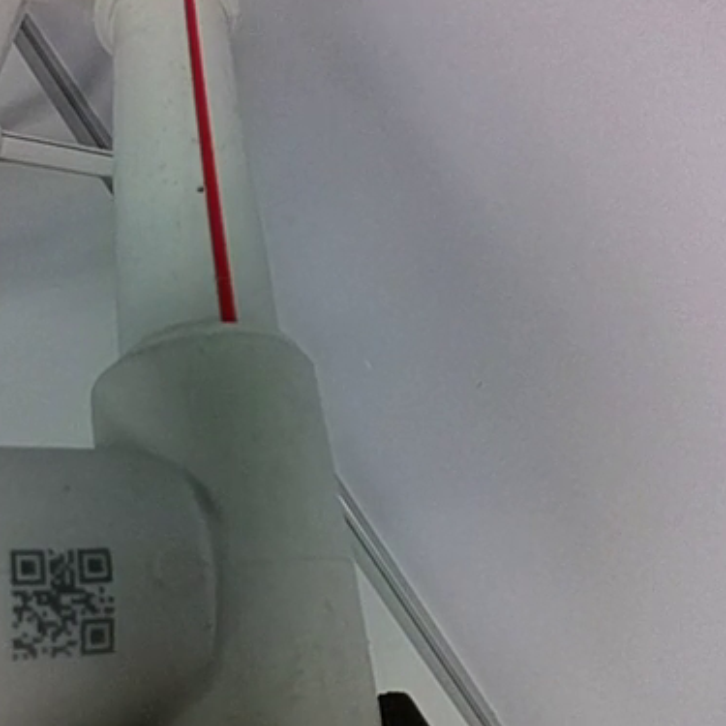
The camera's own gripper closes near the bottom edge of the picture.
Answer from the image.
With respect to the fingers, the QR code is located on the left.
